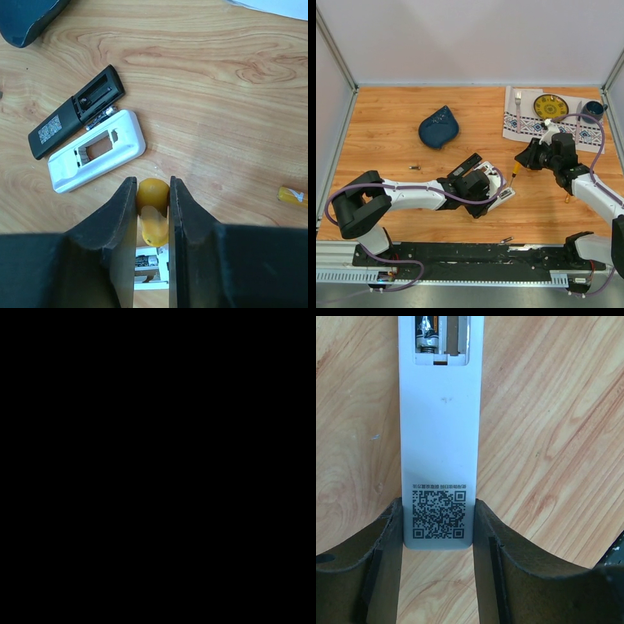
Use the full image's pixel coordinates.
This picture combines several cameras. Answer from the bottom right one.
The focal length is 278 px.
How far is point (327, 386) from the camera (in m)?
0.133
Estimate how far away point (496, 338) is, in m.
0.136
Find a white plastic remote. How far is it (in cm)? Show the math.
Pixel: (440, 431)
Edges: (401, 433), (478, 433)
Size in the image = 478 - 401 = 77 px
True size ≈ 3.4 cm
Depth = focal length * true size / size in the image = 278 * 3.4 / 77 = 12.3 cm
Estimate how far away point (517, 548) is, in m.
0.086
